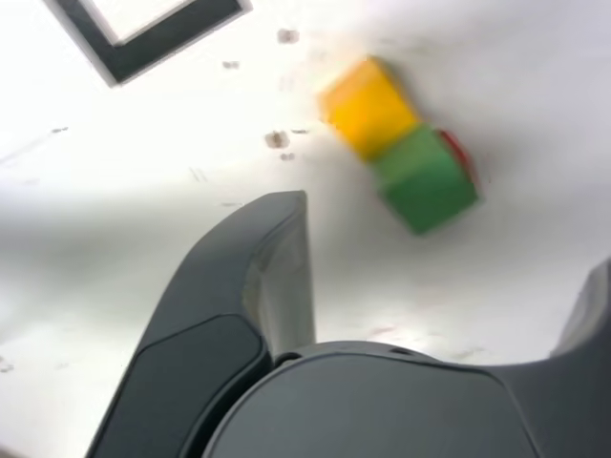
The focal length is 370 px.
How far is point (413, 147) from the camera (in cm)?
20.3
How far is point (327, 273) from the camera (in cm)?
33.3
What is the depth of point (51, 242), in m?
0.306
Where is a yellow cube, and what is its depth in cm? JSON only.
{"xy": [364, 105], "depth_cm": 20.5}
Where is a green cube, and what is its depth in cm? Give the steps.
Position in the image: (427, 186)
Edge pixels: (394, 144), (450, 218)
Apparent size = sqrt((450 - 394)^2 + (218 - 144)^2) = 93 px
Actual size: about 5.2 cm
Distance from the camera = focal length * actual size / apparent size = 370 * 5.2 / 93 = 20.7 cm
